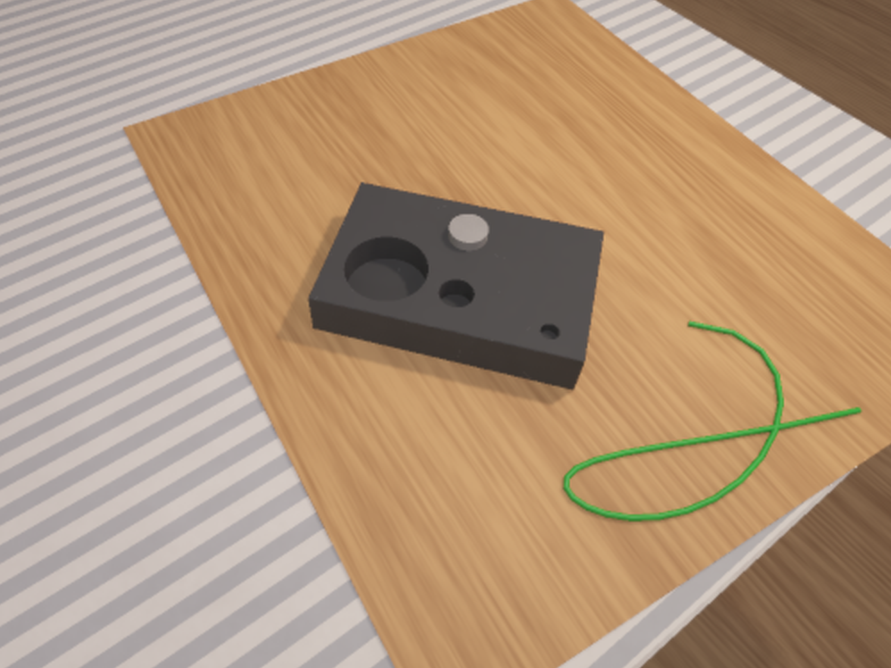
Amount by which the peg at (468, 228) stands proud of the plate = 7 mm
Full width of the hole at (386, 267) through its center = 47 mm
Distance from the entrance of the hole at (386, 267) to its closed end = 19 mm
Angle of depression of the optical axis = 55°
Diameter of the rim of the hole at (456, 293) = 19 mm
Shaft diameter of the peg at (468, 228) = 22 mm
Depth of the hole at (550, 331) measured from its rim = 6 mm
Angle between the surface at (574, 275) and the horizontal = 0°
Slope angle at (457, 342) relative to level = 89°
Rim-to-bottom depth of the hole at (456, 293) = 13 mm
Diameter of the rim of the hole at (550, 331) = 10 mm
